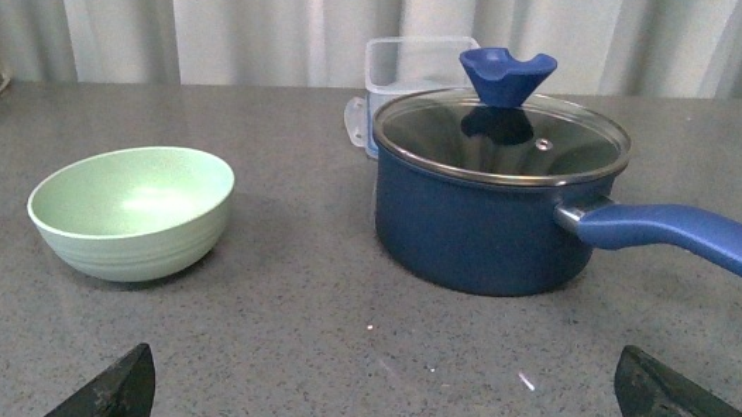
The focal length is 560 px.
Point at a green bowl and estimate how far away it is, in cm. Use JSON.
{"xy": [137, 213], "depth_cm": 44.4}
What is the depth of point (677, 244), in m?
0.273
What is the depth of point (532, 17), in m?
0.721
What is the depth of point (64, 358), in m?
0.325
